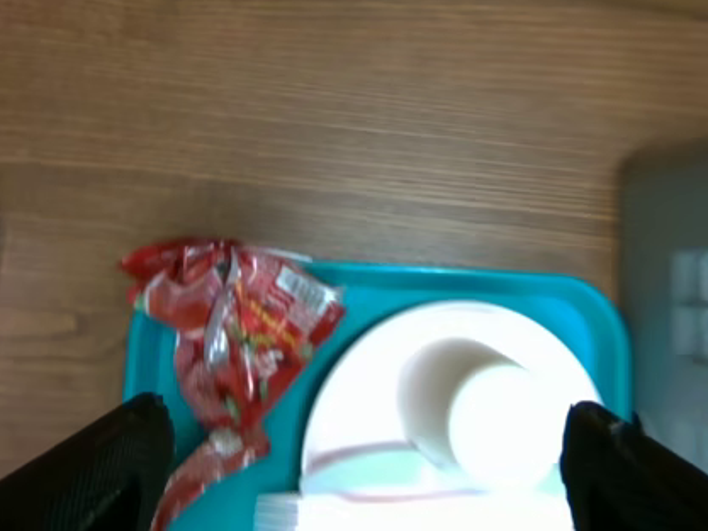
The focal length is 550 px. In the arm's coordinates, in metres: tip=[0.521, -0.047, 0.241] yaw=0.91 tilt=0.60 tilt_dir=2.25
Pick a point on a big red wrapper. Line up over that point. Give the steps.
Big red wrapper: pixel (252, 311)
Spot straight below the gripper: (306, 336)
Error right in the picture ≈ -0.030 m
Error up in the picture ≈ 0.014 m
Picture right, in the arm's axes = (cos(yaw), sin(yaw)) = (cos(0.91), sin(0.91)) = (0.614, 0.790)
Picture up, in the arm's axes = (-sin(yaw), cos(yaw)) = (-0.790, 0.614)
Move = error right × picture right + error up × picture up = -0.030 × (0.614, 0.790) + 0.014 × (-0.790, 0.614) = (-0.029, -0.015) m
New position = tip + move = (0.521, -0.047) + (-0.029, -0.015) = (0.492, -0.062) m
Length of the move = √((-0.029)² + (-0.015)²) = 0.033 m
Lined up already (within 0.02 m)? 0.033 ≥ 0.02, so no
